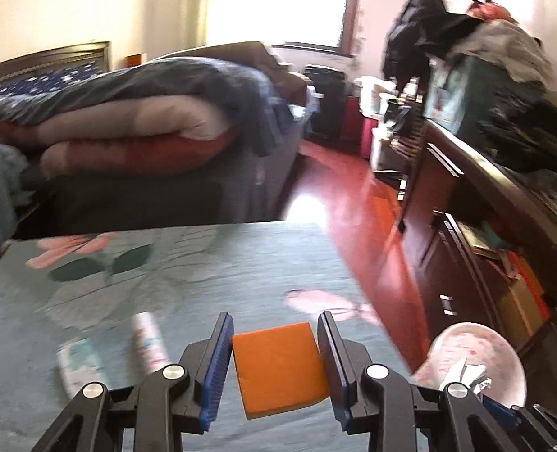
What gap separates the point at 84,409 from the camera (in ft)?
0.15

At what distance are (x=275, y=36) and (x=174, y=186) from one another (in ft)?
9.50

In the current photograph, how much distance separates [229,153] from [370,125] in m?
2.01

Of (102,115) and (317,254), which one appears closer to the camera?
(317,254)

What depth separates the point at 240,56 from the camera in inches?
22.64

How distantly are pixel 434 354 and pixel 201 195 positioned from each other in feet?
1.71

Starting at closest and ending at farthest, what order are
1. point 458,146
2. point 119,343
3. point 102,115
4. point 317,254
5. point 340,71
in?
point 119,343 < point 317,254 < point 102,115 < point 458,146 < point 340,71

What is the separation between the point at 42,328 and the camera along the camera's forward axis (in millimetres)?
220

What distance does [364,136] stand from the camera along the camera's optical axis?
7.765ft

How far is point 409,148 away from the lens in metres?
1.62

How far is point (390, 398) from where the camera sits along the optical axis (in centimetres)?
5.8

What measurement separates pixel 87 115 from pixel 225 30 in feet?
9.07

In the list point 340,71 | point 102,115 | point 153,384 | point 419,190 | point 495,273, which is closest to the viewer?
point 153,384

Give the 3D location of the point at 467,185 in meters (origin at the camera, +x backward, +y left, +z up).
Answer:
(-0.815, -0.673, 0.158)

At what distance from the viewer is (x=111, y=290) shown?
0.29 meters

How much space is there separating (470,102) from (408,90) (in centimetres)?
101.7

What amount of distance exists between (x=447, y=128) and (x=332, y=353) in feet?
3.75

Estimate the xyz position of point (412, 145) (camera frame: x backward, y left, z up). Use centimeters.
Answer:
(-159.3, -86.7, 53.9)

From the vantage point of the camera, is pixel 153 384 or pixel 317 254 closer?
pixel 153 384

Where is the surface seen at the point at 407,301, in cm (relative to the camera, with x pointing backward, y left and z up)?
(-102.4, -53.7, -30.5)

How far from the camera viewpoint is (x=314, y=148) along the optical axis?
7.997 feet

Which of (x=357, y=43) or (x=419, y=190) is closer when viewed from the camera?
(x=419, y=190)

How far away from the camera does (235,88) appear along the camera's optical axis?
47.2cm
